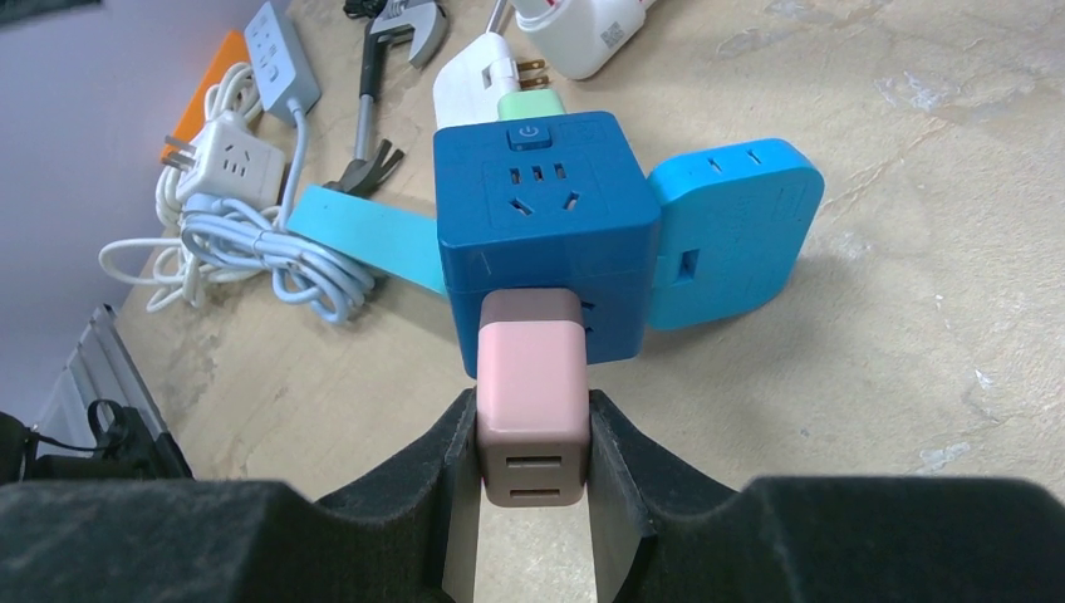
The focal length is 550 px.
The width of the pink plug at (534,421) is 25 mm.
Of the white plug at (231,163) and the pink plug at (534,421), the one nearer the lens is the pink plug.
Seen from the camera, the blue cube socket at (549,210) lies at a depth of 142 mm.
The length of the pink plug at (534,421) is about 54 mm.
